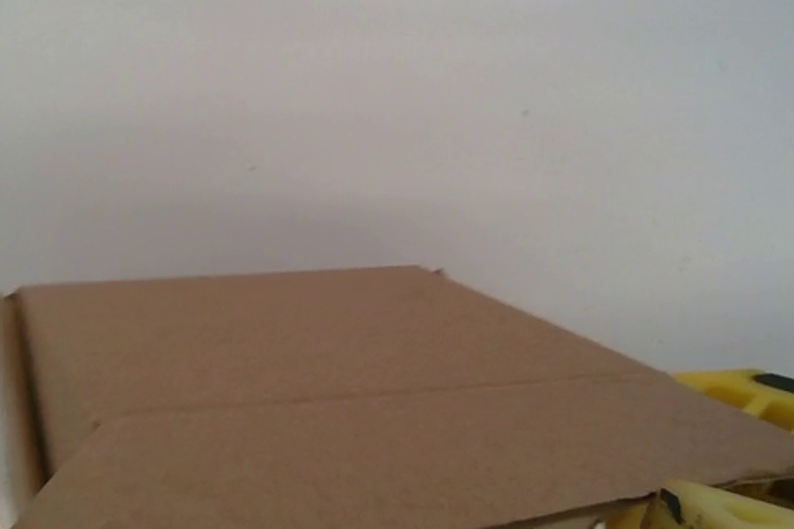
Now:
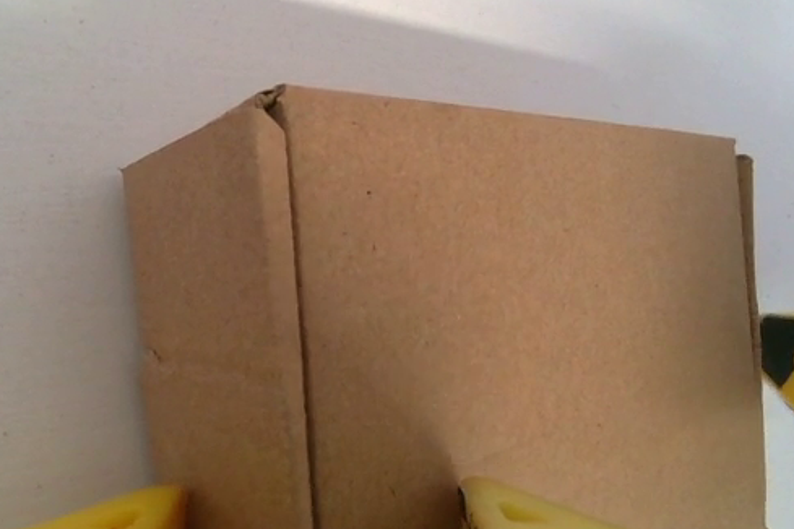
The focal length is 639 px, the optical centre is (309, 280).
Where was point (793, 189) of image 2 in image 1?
[685, 247]
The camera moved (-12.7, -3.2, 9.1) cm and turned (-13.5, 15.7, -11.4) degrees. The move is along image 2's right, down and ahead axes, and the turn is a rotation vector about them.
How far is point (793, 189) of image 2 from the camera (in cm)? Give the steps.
Match in image 1: (685, 247)
Lens distortion: small
With the camera's turn undone = (685, 247) rotated by (13.5, -15.7, 11.4) degrees = (498, 157)
Shift in x = 498 − 793 = -295 px
Pixels from centre = 498 − 309 = 189 px
Depth = (focal length × move right − pixels from centre × move ahead) / shift = (639 × (-12.7) − 189 × 9.1) / (-295) = (-8115.3 − 1719.9) / (-295) = -9835.2 / (-295) = 33.3 cm
